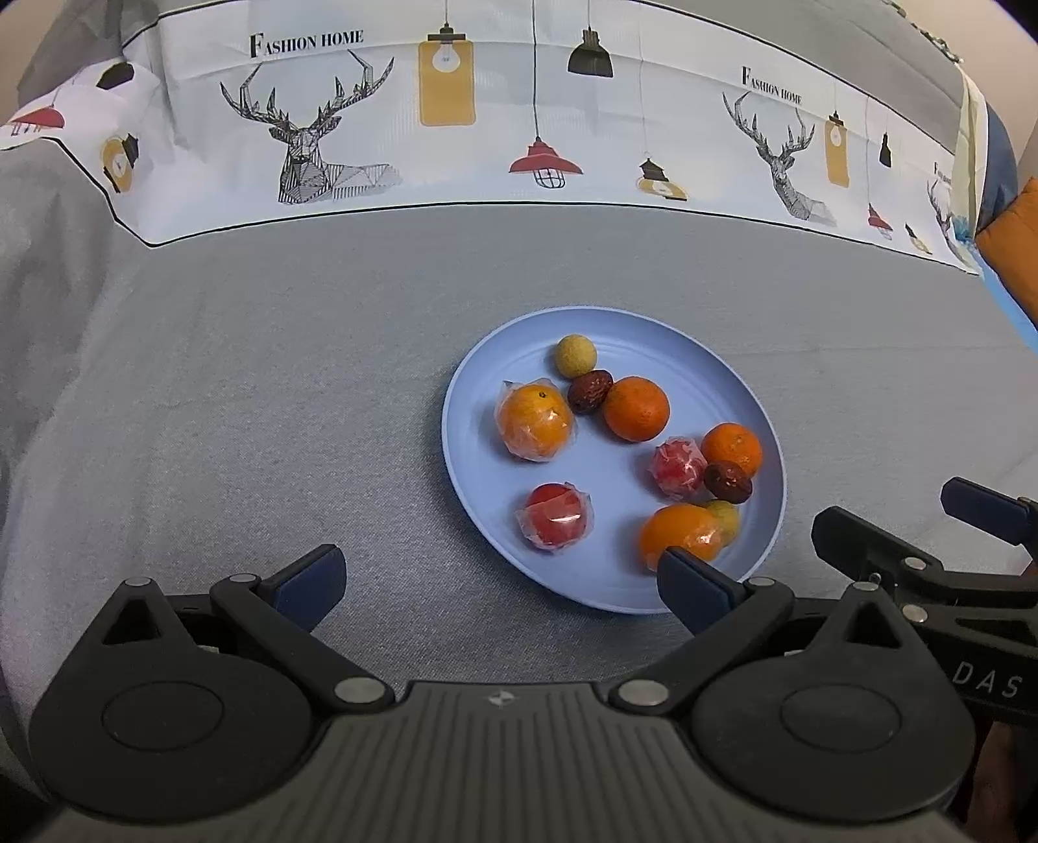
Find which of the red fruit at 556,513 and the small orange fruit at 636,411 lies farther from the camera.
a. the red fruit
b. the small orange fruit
b. the small orange fruit
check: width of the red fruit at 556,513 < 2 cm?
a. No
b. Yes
a. No
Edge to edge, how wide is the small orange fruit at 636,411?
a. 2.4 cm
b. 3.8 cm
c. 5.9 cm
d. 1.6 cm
b. 3.8 cm
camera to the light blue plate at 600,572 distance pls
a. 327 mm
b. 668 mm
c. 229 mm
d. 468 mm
c. 229 mm
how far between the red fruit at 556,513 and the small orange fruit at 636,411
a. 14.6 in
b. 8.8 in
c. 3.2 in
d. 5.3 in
c. 3.2 in
